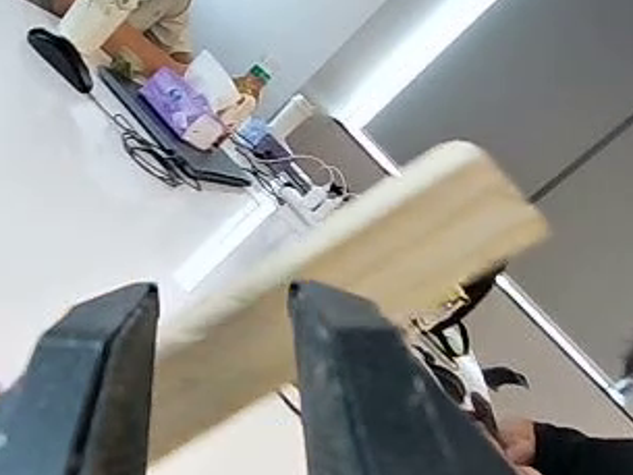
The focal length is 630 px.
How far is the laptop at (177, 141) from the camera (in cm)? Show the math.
Real size ≈ 26.2 cm
Opposite edges: (109, 87), (233, 185)
Size in the image = √((233 - 109)² + (185 - 87)²) = 158 px
Distance from the camera = focal length × real size / size in the image = 630 × 26.2 / 158 = 104.5 cm
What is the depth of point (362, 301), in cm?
9.2
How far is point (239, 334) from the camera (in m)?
0.101
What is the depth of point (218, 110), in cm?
102.9
